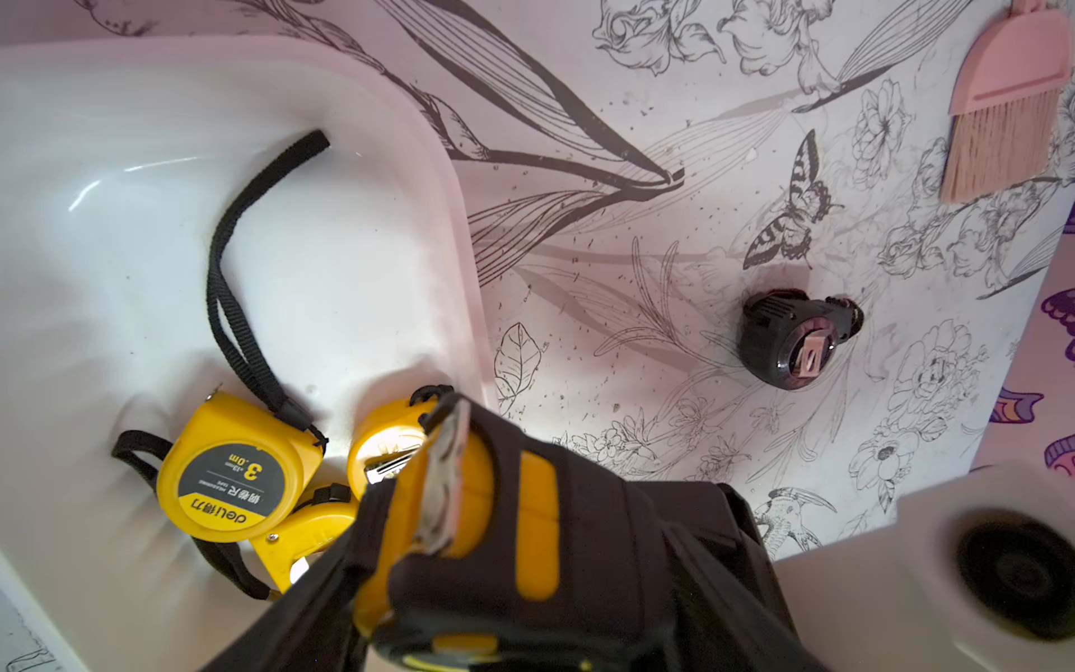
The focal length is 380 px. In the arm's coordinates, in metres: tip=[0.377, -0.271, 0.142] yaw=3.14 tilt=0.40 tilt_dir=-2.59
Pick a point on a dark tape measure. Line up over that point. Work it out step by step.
Dark tape measure: pixel (793, 332)
Where the gripper would land: (449, 368)
Offset right in the picture ≈ 0.214 m
Offset up in the picture ≈ 0.009 m
Picture right, in the arm's axes = (cos(yaw), sin(yaw)) = (cos(3.14), sin(3.14)) = (-1.000, 0.002)
Picture up, in the arm's axes = (-sin(yaw), cos(yaw)) = (-0.002, -1.000)
Move = offset right · picture right + offset up · picture up = 0.214 · (-1.000, 0.002) + 0.009 · (-0.002, -1.000) = (-0.214, -0.009) m
Target = tip + move = (0.377, -0.271) + (-0.214, -0.009) = (0.163, -0.280) m
Length of the move = √((-0.214)² + (-0.009)²) = 0.214 m
Lined up before the move (within 0.02 m)? 0.214 ≥ 0.02, so no
